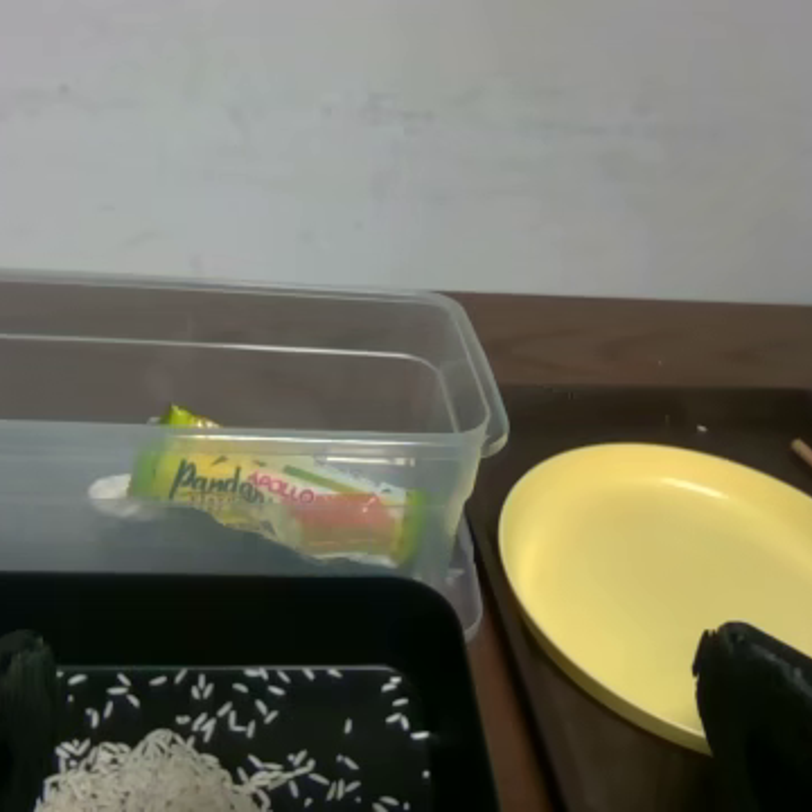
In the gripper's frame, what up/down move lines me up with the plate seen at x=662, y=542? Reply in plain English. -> The TCP, moving up or down in the gripper's frame to center on the plate seen at x=662, y=542, needs to go 14.6 centimetres down.
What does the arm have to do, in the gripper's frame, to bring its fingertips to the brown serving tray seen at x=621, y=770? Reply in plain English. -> Travel 8.9 centimetres to the right, 15.7 centimetres down and 10.5 centimetres forward.
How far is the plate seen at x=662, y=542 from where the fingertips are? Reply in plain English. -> 30.3 centimetres, roughly.
